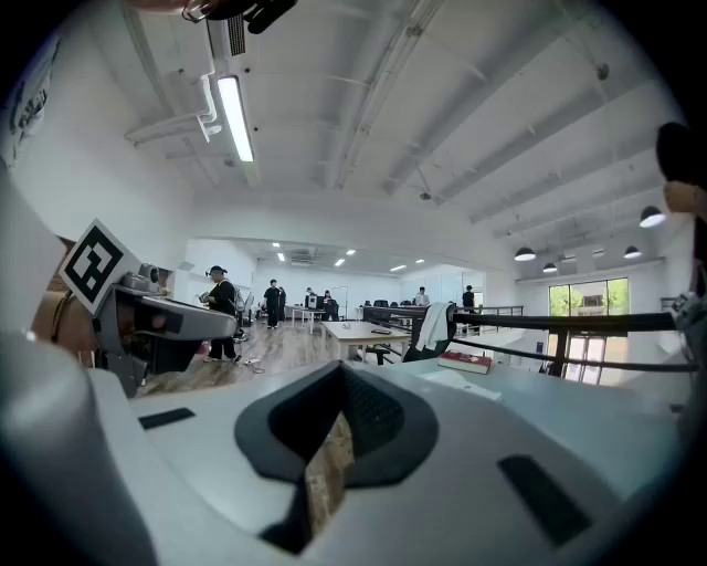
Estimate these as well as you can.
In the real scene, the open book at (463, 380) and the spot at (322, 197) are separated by 142.4 in, point to point.
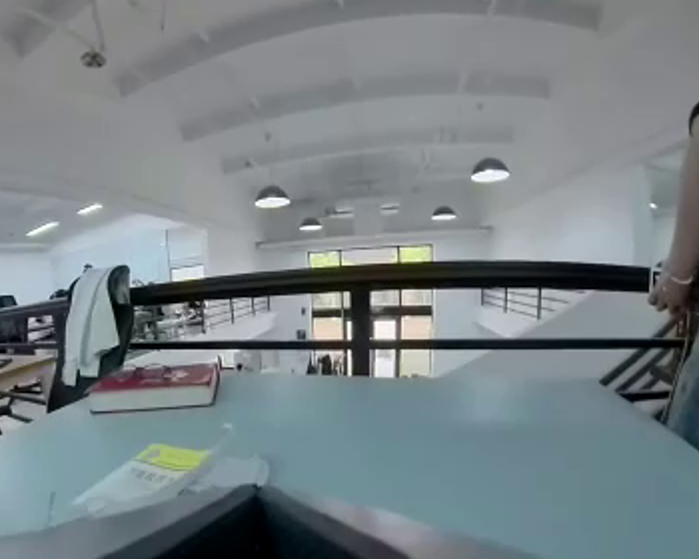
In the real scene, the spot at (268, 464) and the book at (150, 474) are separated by 5.9 in, point to point.
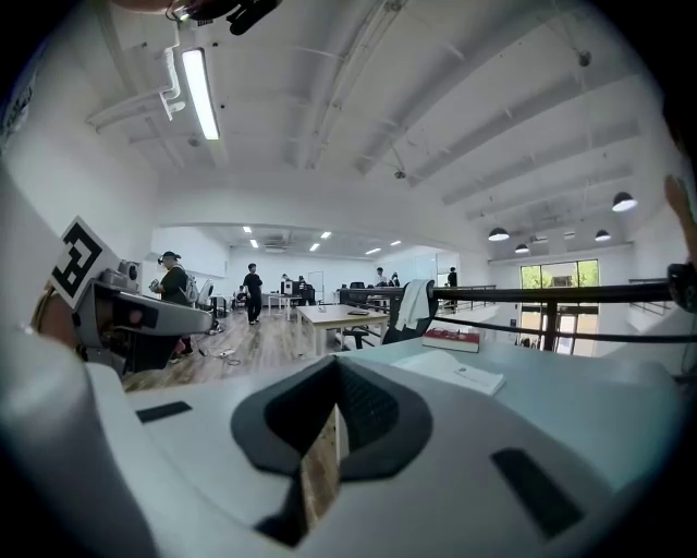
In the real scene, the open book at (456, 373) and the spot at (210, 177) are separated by 161.8 in, point to point.
